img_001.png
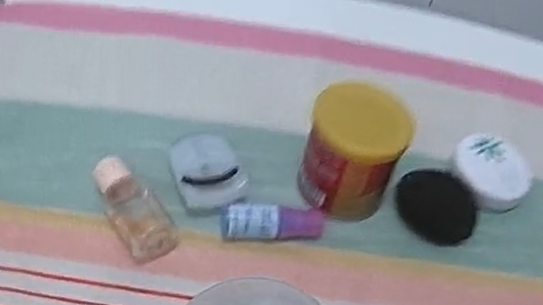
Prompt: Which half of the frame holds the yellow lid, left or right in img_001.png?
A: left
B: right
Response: B: right

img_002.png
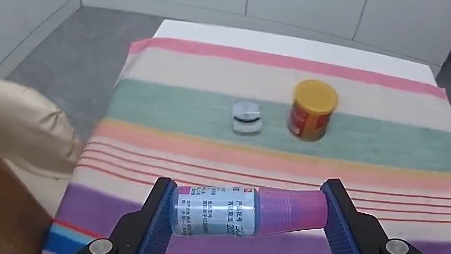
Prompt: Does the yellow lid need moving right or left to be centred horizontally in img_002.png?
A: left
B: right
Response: A: left

